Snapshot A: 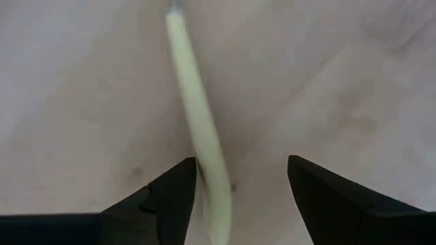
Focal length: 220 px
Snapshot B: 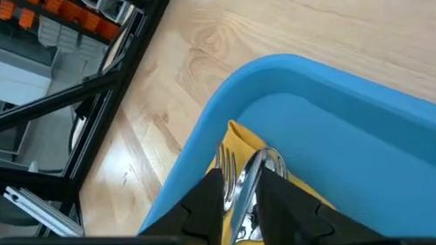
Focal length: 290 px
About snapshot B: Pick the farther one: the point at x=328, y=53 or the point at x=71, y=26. Between the point at x=328, y=53 and the point at x=71, y=26, the more distant from the lens is the point at x=71, y=26.
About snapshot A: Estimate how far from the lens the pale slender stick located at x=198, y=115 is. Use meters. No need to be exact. The pale slender stick located at x=198, y=115 is at a depth of 0.11 m.
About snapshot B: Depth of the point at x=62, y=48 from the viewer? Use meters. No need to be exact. The depth of the point at x=62, y=48 is 2.21 m.
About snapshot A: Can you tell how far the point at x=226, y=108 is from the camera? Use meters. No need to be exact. The z-distance from the camera to the point at x=226, y=108 is 0.11 m.
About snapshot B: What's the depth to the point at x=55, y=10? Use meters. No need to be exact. Along the camera's viewing axis, the point at x=55, y=10 is 1.99 m out.
